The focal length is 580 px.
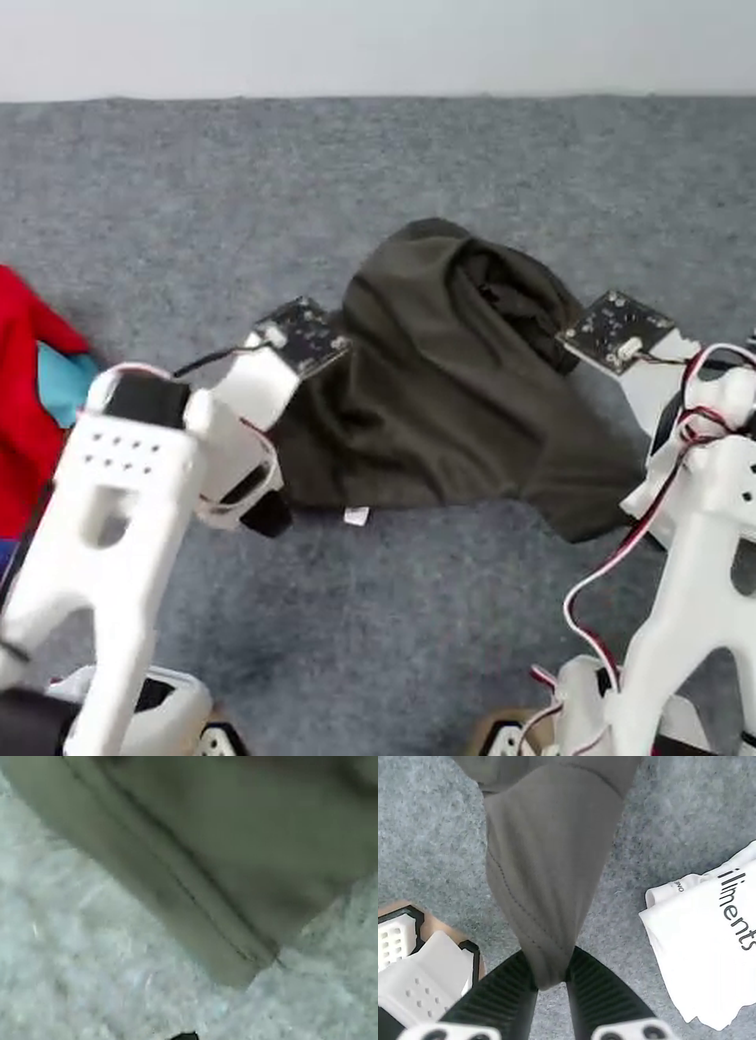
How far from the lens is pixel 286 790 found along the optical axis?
0.530 ft

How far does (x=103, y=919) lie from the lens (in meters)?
0.18

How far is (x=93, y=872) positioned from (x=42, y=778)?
0.03 m

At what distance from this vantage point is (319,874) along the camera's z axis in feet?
0.54

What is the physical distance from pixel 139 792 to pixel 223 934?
0.05 metres

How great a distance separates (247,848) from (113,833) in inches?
1.52

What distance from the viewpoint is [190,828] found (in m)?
0.17

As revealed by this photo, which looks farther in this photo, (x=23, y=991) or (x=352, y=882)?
(x=23, y=991)

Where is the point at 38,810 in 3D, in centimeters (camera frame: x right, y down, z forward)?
(-4.3, -2.5, 17.6)

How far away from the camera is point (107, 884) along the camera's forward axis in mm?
177

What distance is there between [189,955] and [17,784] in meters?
0.07

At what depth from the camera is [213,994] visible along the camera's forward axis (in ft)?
0.58

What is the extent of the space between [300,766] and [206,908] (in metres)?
0.05

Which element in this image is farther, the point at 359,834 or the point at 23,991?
the point at 23,991

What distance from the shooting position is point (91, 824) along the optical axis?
172mm

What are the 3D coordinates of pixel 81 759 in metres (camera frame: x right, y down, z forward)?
(-0.029, -0.038, 0.166)

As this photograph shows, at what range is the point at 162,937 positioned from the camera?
0.583 feet

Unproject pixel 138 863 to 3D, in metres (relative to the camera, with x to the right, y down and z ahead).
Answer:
(-0.015, -0.010, 0.172)

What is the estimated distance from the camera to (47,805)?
17.4 cm

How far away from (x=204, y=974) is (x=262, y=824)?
49mm
